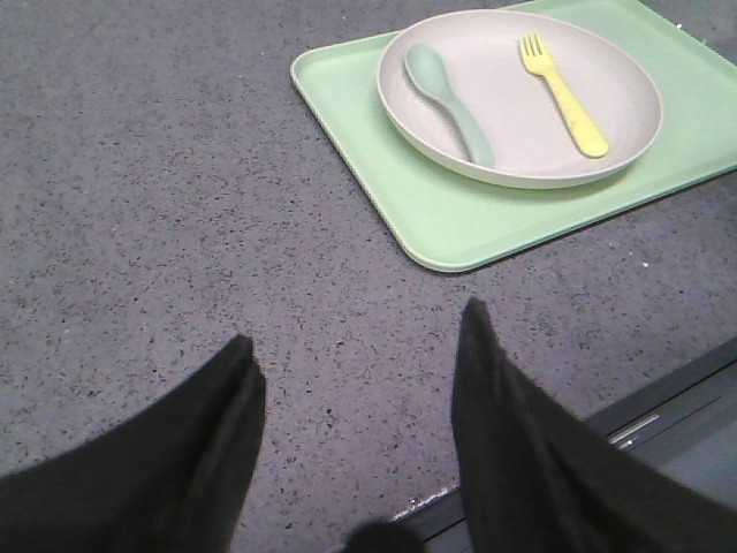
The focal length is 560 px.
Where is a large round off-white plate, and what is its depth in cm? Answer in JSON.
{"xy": [510, 100], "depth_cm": 47.7}
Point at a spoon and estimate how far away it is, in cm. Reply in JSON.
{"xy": [423, 63], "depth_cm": 47.5}
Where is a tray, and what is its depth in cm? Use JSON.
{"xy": [456, 224], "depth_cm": 38.8}
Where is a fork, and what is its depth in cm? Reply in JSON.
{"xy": [538, 60], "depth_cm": 50.5}
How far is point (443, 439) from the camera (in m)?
0.293
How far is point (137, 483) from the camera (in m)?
0.067
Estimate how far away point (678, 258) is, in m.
0.378
